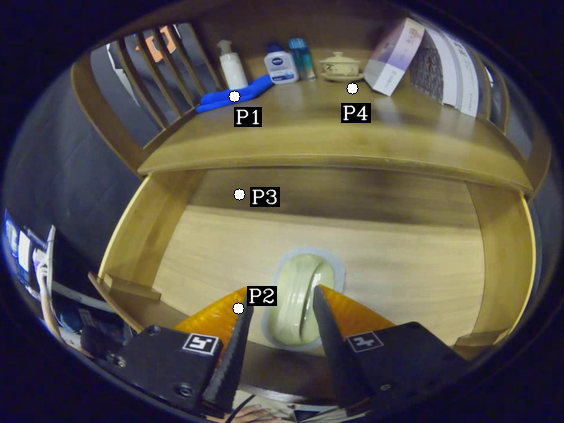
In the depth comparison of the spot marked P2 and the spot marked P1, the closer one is the spot marked P2.
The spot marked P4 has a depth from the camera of twenty-four centimetres.
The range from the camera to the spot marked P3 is thirty centimetres.
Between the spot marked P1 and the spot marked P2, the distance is thirty-eight centimetres.
